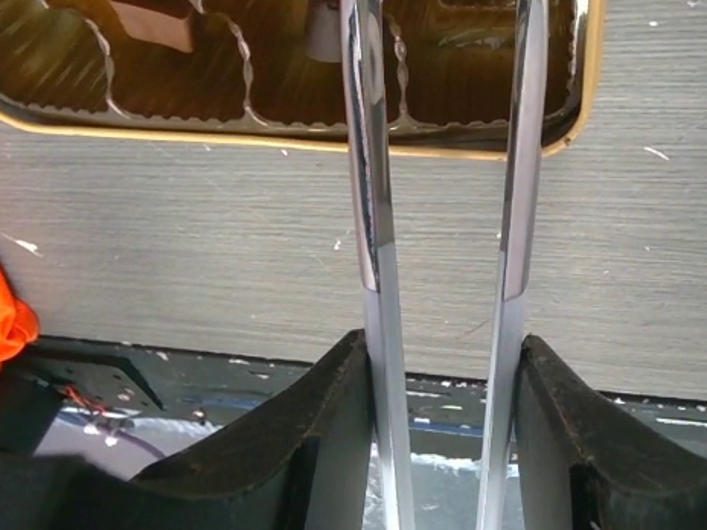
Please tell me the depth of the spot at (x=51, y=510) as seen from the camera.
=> 0.038m
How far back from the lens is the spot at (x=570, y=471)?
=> 0.070m
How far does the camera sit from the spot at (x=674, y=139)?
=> 0.211m
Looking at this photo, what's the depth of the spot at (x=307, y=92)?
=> 0.182m
